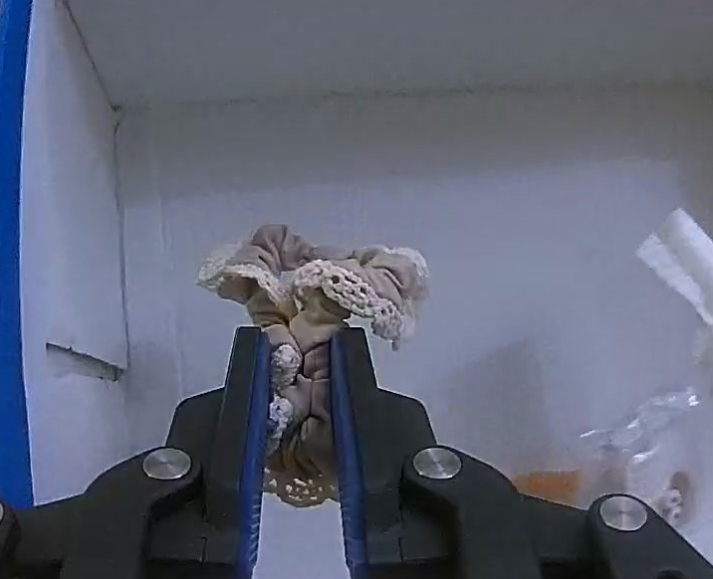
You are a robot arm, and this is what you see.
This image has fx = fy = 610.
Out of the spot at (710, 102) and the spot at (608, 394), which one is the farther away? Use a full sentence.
Of the two, the spot at (710, 102) and the spot at (608, 394), the farther is the spot at (710, 102).
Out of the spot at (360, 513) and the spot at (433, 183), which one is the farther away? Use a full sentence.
Of the two, the spot at (360, 513) and the spot at (433, 183), the farther is the spot at (433, 183).
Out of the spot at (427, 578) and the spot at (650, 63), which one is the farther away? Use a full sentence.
Of the two, the spot at (427, 578) and the spot at (650, 63), the farther is the spot at (650, 63).
